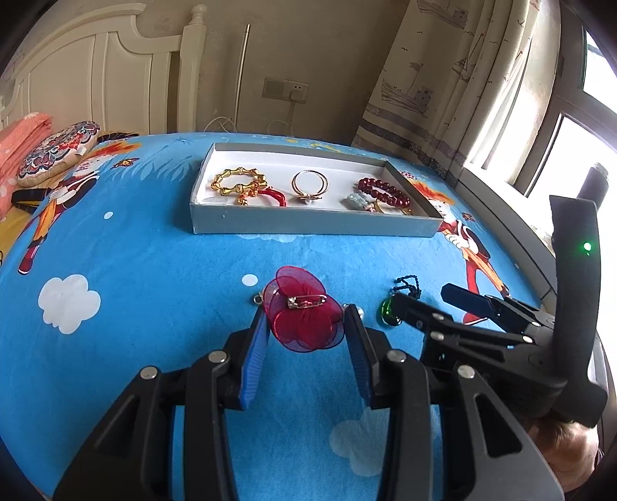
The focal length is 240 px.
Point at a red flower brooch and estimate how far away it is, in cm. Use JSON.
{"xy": [305, 319], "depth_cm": 11.5}
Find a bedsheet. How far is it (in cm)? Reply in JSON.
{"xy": [110, 288], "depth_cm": 14.3}
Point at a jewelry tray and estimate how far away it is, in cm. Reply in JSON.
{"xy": [215, 212], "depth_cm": 19.2}
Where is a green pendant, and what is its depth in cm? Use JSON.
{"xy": [386, 313], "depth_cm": 18.2}
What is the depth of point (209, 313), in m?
0.15
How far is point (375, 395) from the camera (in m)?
0.07
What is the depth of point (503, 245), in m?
0.34
